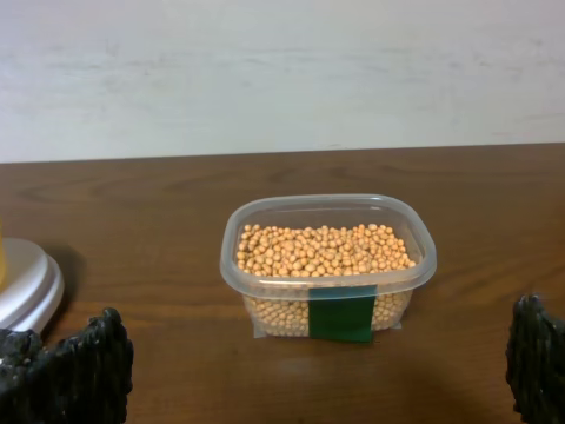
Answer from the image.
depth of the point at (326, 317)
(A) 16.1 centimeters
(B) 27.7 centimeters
B
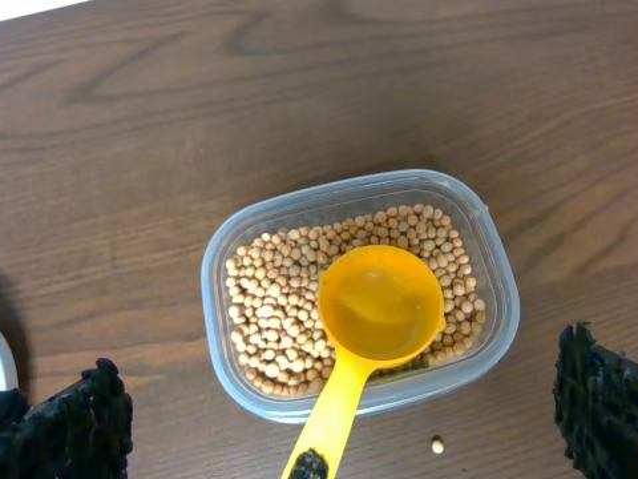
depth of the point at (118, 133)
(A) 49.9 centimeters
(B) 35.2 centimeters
B
